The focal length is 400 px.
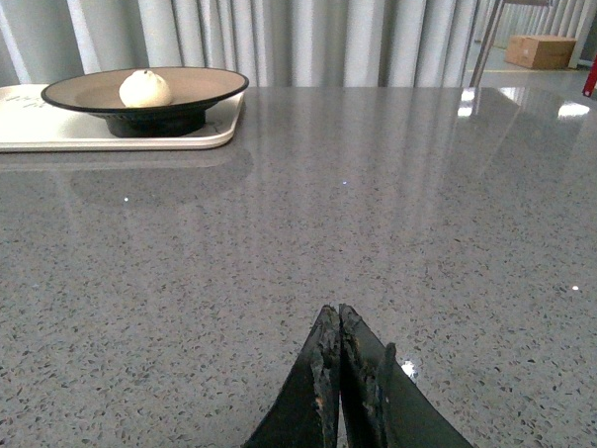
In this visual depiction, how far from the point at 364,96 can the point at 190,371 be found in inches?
22.03

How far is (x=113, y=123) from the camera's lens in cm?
43.6

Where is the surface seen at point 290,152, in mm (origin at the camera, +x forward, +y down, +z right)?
(412, -74, -9)

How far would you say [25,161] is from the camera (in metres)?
0.39

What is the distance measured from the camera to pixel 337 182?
35.0 cm

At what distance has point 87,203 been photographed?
31.3cm

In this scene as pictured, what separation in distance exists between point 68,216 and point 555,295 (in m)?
0.33

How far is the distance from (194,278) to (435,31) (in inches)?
24.01

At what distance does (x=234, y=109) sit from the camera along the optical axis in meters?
0.53

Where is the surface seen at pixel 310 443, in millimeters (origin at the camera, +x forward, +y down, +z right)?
(59, 33, 2)

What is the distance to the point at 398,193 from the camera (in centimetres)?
33.1

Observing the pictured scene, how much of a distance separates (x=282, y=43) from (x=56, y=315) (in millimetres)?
588

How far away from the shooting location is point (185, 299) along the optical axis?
0.21 metres

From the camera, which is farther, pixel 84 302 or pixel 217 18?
pixel 217 18

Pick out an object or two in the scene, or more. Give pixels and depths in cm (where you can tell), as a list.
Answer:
- cardboard box (540, 51)
- bun (144, 89): 43.7 cm

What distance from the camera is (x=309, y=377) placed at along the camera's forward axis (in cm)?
7.2

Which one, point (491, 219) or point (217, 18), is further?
point (217, 18)

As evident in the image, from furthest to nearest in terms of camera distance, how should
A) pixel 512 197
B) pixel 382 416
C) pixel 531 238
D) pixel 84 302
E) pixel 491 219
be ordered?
pixel 512 197 > pixel 491 219 > pixel 531 238 > pixel 84 302 > pixel 382 416
